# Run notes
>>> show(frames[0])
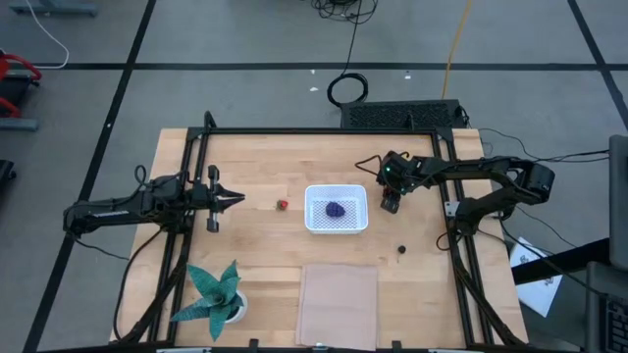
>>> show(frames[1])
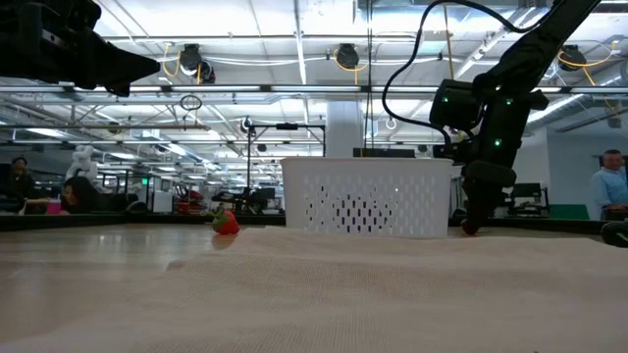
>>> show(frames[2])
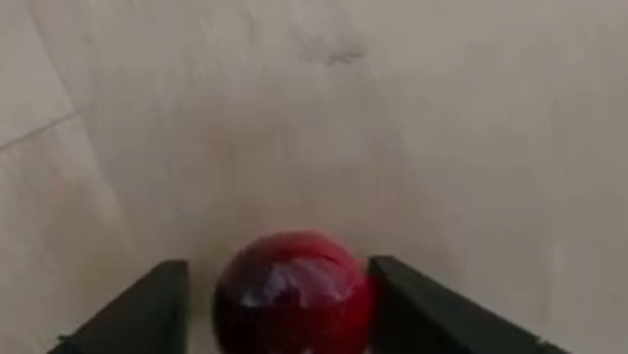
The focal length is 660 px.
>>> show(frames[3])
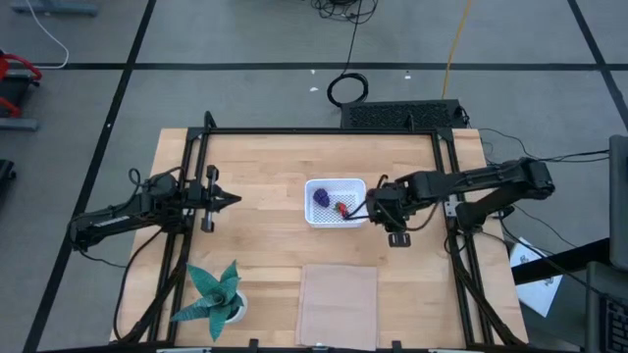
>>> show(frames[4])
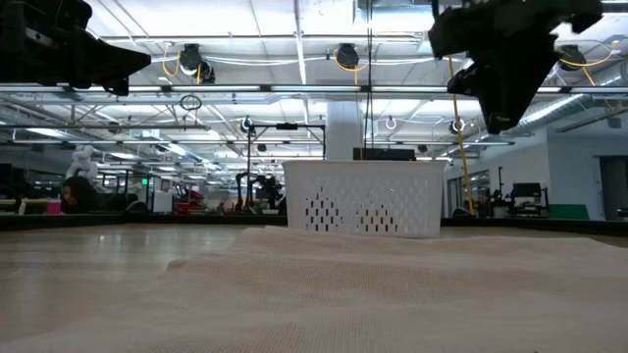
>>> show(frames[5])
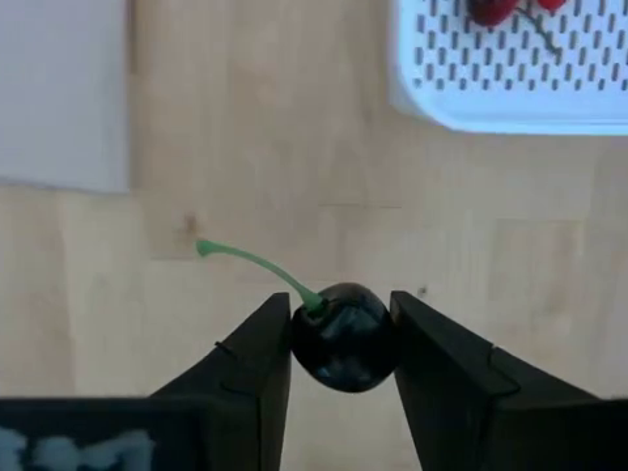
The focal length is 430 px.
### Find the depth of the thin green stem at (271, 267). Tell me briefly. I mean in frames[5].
It's 8.9 inches away.

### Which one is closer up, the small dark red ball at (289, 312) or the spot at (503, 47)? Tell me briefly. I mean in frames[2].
The small dark red ball at (289, 312).

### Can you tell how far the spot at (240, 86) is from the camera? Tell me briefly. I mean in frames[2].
It's 4.1 inches away.

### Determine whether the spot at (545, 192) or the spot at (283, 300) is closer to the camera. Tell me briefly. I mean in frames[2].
The spot at (283, 300), by the look of it.

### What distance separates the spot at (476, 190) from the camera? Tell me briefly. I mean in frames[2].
The camera is 4.4 inches from the spot at (476, 190).

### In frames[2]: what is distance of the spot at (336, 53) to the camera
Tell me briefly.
Estimated at 4.2 inches.

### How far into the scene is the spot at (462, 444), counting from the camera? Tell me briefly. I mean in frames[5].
Close to 2.6 inches.

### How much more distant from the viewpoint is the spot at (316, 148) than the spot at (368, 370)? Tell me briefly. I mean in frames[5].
The spot at (316, 148) sits 4.9 inches further back.

